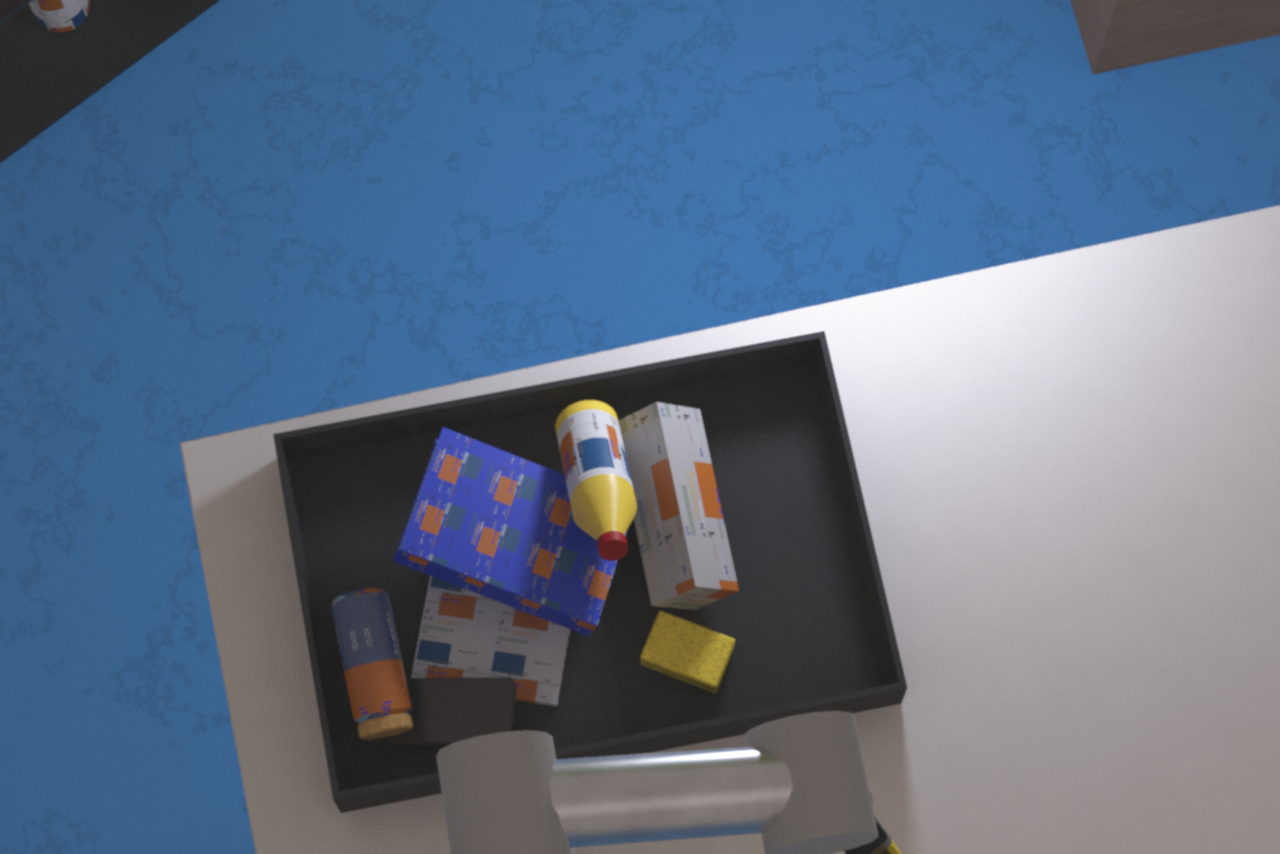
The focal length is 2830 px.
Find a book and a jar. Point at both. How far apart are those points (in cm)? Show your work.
Book: at (504, 534), depth ≈ 293.5 cm
Jar: at (372, 663), depth ≈ 290.3 cm
Gap in the image plane ≈ 18.8 cm
Depth gap = 293.5 - 290.3 = 3.2 cm
Straight-line distance = sqrt(gap in the image plane^2 + depth gap^2) = sqrt(18.8^2 + 3.2^2) = 19.1 cm
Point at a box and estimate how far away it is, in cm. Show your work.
Position in the image: (677, 507)
Opposite edges: (655, 403), (697, 608)
Size in the image = sqrt((697 - 655)^2 + (608 - 403)^2) = 209 px
Real size ≈ 22.0 cm
Distance from the camera = focal length * real size / size in the image = 2830 * 22.0 / 209 = 297.9 cm
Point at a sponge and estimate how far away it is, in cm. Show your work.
Position in the image: (687, 652)
Opposite edges: (648, 637), (726, 667)
Size in the image = sqrt((726 - 648)^2 + (667 - 637)^2) = 84 px
Real size ≈ 8.8 cm
Distance from the camera = focal length * real size / size in the image = 2830 * 8.8 / 84 = 296.5 cm
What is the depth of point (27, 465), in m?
3.787
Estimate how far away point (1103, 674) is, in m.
2.994
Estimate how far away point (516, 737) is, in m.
2.295
